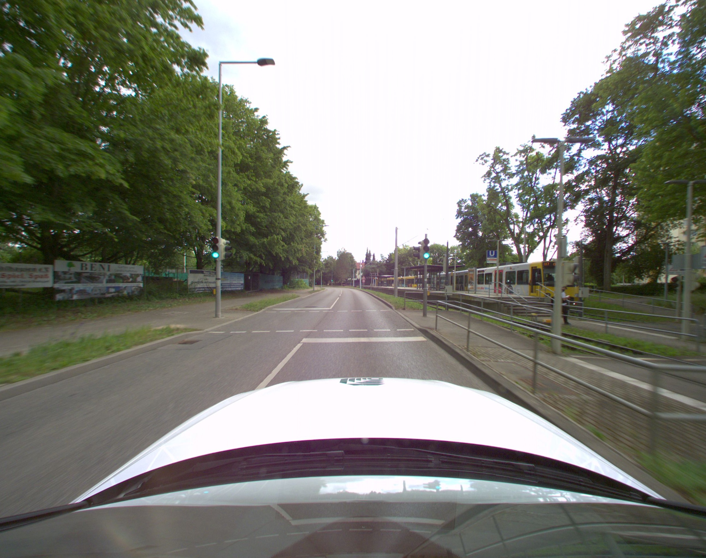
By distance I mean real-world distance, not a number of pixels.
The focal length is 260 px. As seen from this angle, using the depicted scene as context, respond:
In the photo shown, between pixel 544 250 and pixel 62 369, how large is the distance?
33.7 metres

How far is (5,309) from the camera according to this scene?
27.4 ft

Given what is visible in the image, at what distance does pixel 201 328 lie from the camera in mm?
8618

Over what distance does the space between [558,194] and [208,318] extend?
12.2 metres

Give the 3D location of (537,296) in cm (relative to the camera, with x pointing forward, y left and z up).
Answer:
(1853, -1261, -130)

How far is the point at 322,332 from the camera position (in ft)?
26.4

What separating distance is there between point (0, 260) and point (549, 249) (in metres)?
36.4

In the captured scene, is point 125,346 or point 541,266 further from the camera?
point 541,266

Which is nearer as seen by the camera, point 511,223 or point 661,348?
point 661,348

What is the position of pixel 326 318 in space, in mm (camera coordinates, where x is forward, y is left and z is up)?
(10878, 1306, -1680)

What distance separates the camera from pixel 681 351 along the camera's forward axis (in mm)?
7117

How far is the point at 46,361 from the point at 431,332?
7628 mm

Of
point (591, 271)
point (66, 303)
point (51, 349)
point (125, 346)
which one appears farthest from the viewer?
point (591, 271)

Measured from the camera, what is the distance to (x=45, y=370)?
4239 millimetres

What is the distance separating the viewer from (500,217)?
1344 inches

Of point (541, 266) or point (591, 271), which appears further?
point (591, 271)

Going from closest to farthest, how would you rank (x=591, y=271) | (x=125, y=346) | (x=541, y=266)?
(x=125, y=346)
(x=541, y=266)
(x=591, y=271)

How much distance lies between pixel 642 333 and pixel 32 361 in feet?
55.6

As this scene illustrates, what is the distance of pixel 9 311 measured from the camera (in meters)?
8.34

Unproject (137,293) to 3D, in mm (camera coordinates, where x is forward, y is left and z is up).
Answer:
(13401, 11198, -826)

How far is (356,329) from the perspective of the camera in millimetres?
8451

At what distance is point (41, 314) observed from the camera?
27.8 feet

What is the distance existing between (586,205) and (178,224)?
33.9 meters
